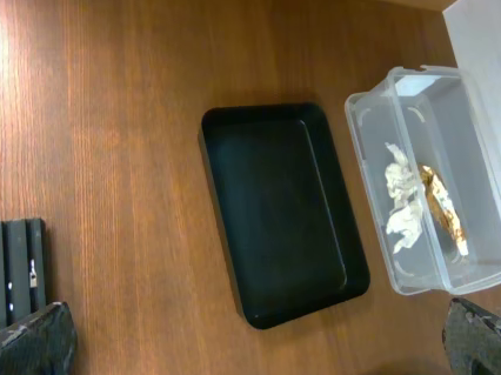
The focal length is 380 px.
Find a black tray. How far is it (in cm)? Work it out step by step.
Pixel: (294, 252)
Opposite edges: (254, 108), (310, 312)
Size in pixels = √((310 - 254)² + (312 - 108)²) = 212 px
Physical size ≈ 28.0 cm
Depth = focal length · physical size / size in pixels = 380 · 28.0 / 212 = 50.2 cm
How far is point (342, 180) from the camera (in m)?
0.537
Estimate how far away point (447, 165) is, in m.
0.660
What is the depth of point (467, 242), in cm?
63.4
